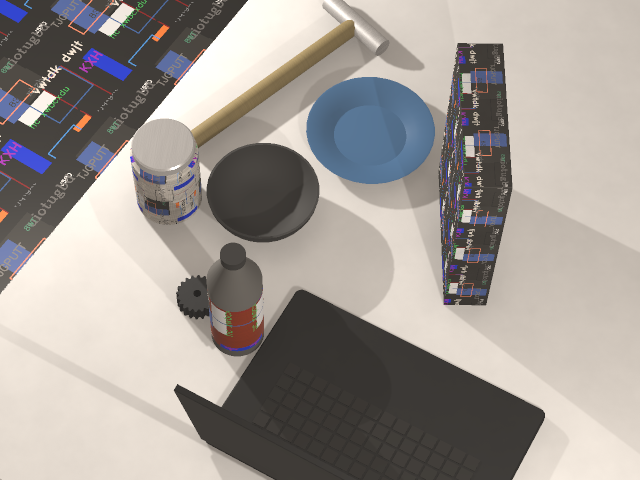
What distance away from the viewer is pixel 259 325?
198.3cm

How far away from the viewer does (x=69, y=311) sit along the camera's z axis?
2.049m

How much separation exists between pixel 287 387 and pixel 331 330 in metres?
0.096

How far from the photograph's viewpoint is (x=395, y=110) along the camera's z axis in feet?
7.230

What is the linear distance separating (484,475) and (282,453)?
0.302 meters

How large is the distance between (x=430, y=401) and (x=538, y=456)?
146mm

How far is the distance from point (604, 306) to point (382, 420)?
0.331 m

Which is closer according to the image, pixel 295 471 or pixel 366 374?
pixel 295 471

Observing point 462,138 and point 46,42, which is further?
point 46,42

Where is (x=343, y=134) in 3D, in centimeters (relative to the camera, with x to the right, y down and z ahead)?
(3.2, -14.2, 218.5)

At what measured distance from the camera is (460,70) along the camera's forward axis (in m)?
1.896

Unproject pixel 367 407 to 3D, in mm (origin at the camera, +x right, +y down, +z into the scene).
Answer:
(58, 204, 1976)

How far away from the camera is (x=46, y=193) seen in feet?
10.100

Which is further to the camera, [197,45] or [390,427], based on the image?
[197,45]

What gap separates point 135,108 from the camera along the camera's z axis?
317.9cm

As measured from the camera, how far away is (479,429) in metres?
1.964

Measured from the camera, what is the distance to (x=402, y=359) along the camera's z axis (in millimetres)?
2010
